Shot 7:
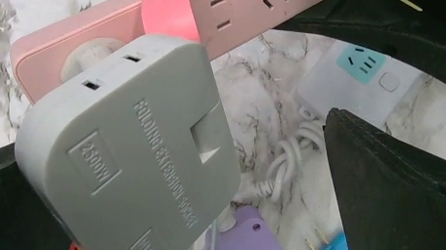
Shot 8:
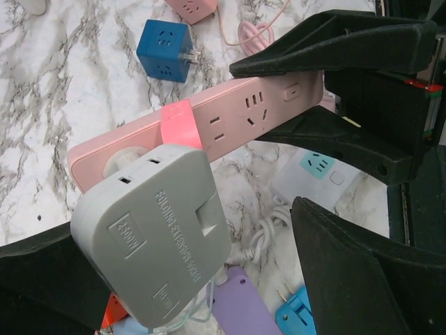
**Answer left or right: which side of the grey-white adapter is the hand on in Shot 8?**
right

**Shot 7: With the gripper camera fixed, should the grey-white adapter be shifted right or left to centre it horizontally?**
right

